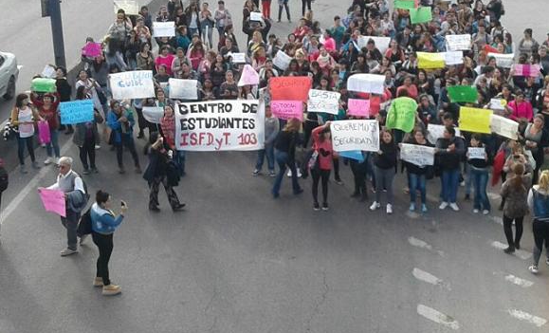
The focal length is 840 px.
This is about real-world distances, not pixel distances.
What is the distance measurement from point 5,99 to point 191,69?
5485 mm

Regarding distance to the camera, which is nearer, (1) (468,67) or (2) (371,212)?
(2) (371,212)

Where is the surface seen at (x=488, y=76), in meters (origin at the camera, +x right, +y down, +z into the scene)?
(4.59, -1.93, 17.83)

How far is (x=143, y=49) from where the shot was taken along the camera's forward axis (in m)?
20.0

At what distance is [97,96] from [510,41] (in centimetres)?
1044

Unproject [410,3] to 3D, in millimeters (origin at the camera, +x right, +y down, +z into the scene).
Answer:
(3766, -4531, 23174)

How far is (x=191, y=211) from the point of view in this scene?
14.7 m

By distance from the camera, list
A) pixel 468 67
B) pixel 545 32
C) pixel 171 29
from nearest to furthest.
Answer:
pixel 468 67, pixel 171 29, pixel 545 32

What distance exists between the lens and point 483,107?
16.4 metres

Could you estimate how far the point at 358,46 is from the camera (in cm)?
2067

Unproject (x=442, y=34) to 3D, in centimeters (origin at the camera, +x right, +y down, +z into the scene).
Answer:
(431, -339, 2142)

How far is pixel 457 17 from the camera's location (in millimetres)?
22908

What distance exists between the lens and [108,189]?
51.0 ft

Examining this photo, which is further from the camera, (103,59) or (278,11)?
(278,11)

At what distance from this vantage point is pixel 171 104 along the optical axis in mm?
16335

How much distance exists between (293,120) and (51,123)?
4.88 meters

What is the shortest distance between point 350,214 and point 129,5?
11.2 meters

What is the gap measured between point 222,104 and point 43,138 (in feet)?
11.5

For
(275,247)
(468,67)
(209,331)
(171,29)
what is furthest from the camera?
(171,29)

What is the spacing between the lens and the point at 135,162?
16.3 m

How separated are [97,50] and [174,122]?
4861mm

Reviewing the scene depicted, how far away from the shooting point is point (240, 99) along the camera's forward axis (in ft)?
54.8
